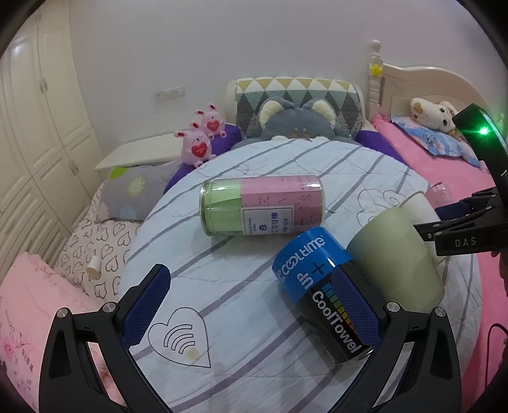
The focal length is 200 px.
How long is the can at column 262, row 205 please, in metres?
0.131 metres

please estimate depth for the patterned cushion at column 298, row 91
I need it in metres.
0.838 metres

How wide do my fingers need to spread to hold the can at column 262, row 205, in metres?
0.063 metres

camera to the can at column 262, row 205 distance pls
I need it in metres.
0.197 metres

